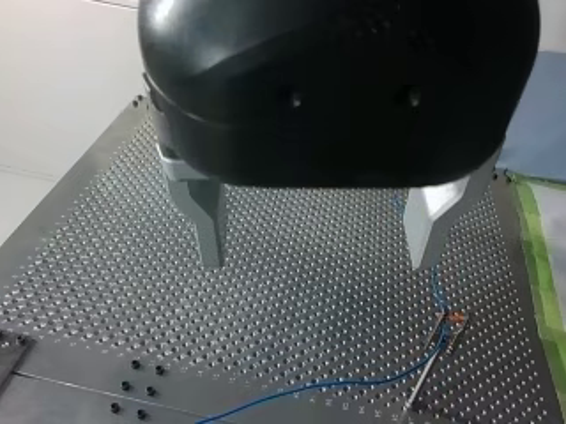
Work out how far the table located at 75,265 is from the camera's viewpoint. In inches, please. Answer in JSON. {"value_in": 29.9}
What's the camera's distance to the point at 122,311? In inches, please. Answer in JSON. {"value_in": 27.8}
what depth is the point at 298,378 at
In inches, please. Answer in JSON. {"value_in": 26.0}
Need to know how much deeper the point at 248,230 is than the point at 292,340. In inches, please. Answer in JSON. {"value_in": 6.6}
